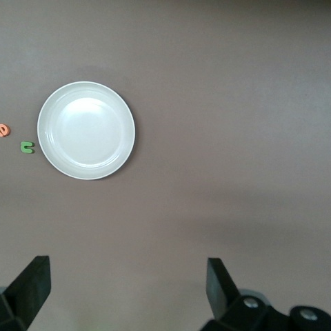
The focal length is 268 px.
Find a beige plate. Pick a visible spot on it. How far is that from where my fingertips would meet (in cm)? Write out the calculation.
Where the fingertips would meet: pixel (131, 264), depth ≈ 16.4 cm
Beige plate: pixel (87, 130), depth ≈ 56.0 cm
Forward = object depth - fingertip depth = 56.0 - 16.4 = 39.6 cm
Right of the fingertips ≈ -11.8 cm
Down from the fingertips ≈ -13.7 cm
Straight-line distance = √(forward² + right² + down²) = √(39.6² + (-11.8)² + (-13.7)²) = 43.5 cm
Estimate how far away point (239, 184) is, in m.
0.585
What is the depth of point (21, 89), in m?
0.549
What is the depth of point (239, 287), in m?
0.627
